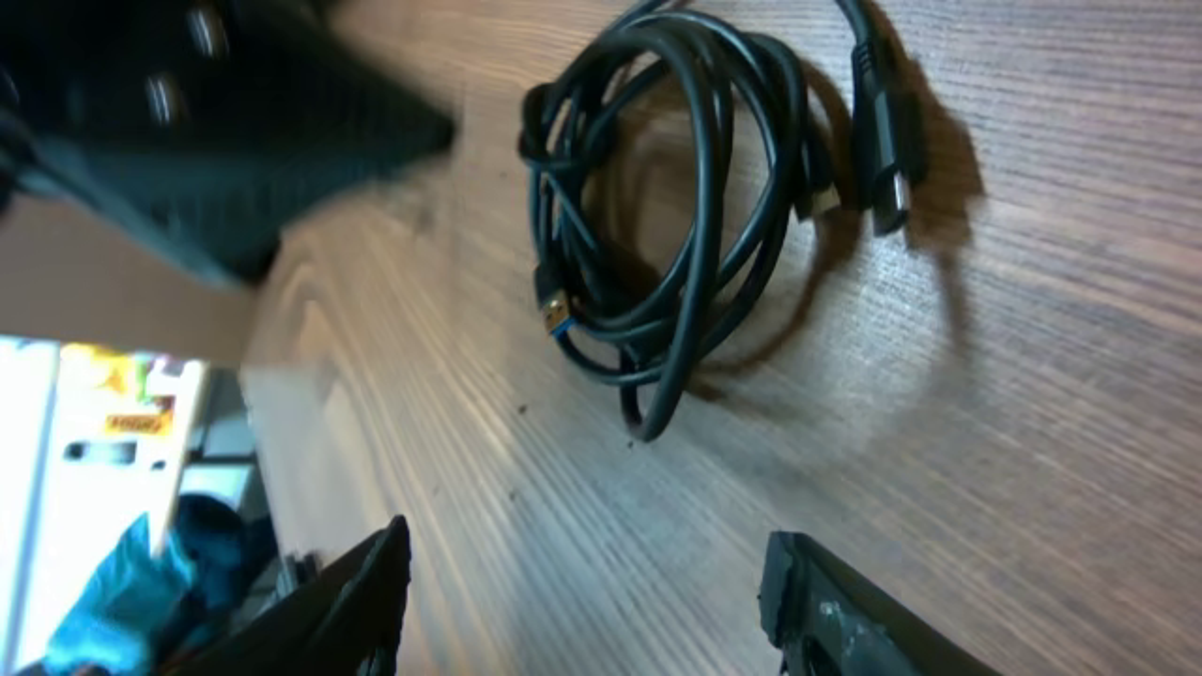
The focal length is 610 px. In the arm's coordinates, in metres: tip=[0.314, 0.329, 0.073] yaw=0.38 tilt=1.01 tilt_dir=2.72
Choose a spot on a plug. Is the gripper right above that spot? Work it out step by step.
Plug: at (887, 119)
Spot straight below the gripper: (848, 530)
Error right in the image ≈ 0.027 m
Error up in the image ≈ 0.092 m
Image right, in the arm's axes = (cos(yaw), sin(yaw)) = (cos(0.38), sin(0.38)) = (0.929, 0.371)
Image up, in the arm's axes = (-sin(yaw), cos(yaw)) = (-0.371, 0.929)
Move = error right × image right + error up × image up = 0.027 × (0.929, 0.371) + 0.092 × (-0.371, 0.929) = (-0.009, 0.095) m
Goal = tip + move = (0.314, 0.329) + (-0.009, 0.095) = (0.305, 0.424) m
Length of the move = √((-0.009)² + 0.095²) = 0.095 m
Lined up (within 0.02 m)? 0.095 ≥ 0.02, so no
